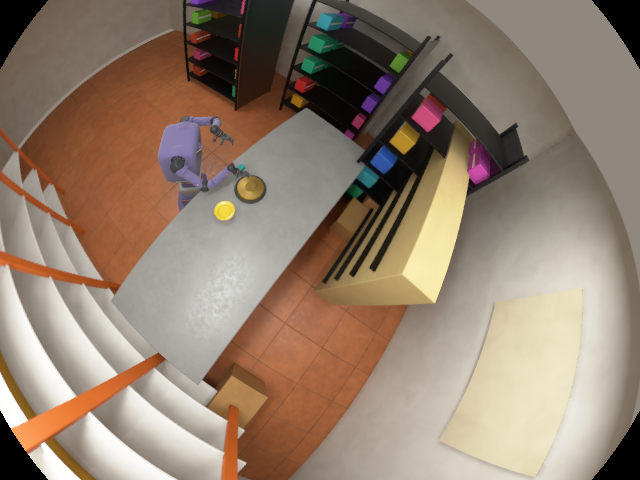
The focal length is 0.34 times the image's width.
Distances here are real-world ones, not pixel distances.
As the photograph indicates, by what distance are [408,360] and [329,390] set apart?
113.2 cm

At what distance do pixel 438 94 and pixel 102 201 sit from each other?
438.2 centimetres

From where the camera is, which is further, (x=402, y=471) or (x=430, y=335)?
(x=430, y=335)

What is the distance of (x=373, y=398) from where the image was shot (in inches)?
89.75

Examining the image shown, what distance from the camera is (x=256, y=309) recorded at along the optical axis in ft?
8.274

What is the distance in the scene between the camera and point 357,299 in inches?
78.82

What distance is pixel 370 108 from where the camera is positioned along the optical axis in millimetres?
2660

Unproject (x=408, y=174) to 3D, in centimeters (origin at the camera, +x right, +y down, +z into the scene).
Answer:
(107.6, -79.6, 242.7)

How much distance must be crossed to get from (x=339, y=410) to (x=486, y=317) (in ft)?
7.494

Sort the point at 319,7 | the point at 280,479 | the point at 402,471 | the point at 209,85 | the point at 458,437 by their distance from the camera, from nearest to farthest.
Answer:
the point at 458,437
the point at 402,471
the point at 280,479
the point at 319,7
the point at 209,85

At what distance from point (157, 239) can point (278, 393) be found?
2.285 metres

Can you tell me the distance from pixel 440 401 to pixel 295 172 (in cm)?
277.2

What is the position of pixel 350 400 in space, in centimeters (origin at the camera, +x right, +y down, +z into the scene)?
(43.6, 229.3, 251.7)

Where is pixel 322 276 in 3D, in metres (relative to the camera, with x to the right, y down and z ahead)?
(0.034, 0.490, 2.905)

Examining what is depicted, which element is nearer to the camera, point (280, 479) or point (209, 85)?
point (280, 479)

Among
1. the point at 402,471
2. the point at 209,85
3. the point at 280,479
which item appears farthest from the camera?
the point at 209,85

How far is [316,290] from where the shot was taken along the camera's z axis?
2.680 meters

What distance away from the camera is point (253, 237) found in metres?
1.859

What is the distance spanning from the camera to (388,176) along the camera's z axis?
248.0cm

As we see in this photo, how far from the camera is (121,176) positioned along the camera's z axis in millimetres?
2282

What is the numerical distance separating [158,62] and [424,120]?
19.542ft

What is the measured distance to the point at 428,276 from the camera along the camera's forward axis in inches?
48.29

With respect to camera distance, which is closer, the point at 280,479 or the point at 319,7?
the point at 280,479
